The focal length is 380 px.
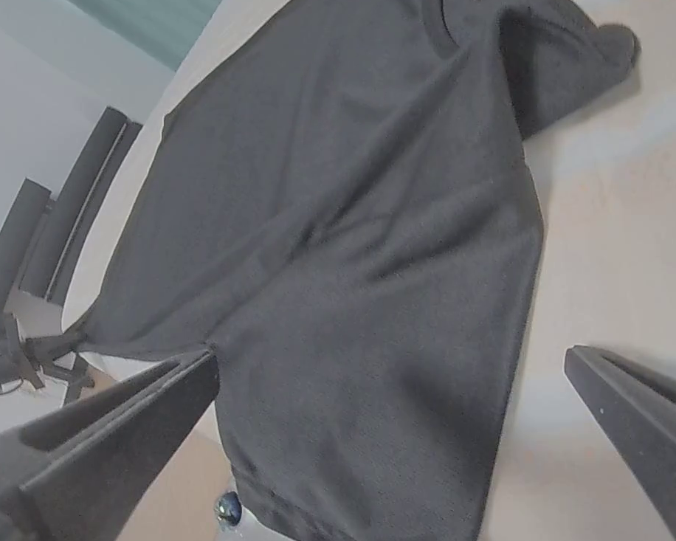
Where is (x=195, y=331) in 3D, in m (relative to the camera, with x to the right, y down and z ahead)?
(-0.095, 0.043, 0.258)

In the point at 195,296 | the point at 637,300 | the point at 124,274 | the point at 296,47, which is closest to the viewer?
the point at 637,300

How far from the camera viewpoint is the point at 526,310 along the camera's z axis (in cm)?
11.2

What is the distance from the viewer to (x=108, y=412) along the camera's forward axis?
0.069 meters

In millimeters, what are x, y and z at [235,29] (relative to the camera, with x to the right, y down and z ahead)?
(-199, -423, 596)

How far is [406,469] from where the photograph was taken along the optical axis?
12.2cm

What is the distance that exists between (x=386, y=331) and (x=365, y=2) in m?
0.255

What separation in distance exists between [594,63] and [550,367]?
0.108 m

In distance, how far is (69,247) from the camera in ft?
6.415

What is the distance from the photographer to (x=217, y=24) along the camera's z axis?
2.713 ft

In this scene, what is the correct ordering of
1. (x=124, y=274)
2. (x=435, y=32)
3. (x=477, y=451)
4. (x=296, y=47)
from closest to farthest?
(x=477, y=451)
(x=435, y=32)
(x=296, y=47)
(x=124, y=274)

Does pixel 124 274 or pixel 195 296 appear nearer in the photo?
pixel 195 296

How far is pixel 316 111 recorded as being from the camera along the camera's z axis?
0.793 feet

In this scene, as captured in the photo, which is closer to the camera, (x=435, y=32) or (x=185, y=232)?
(x=435, y=32)

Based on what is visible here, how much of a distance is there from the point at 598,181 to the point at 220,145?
0.349m

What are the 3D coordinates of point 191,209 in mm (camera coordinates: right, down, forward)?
(-142, -53, 357)

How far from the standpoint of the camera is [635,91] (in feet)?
0.322

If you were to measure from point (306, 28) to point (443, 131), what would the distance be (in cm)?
25.5

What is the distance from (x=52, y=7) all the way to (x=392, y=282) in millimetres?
2848

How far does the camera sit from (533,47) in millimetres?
126

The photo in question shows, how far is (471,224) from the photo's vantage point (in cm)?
12.9

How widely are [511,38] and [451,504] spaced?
17.8cm

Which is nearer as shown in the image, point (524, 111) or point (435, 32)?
point (524, 111)
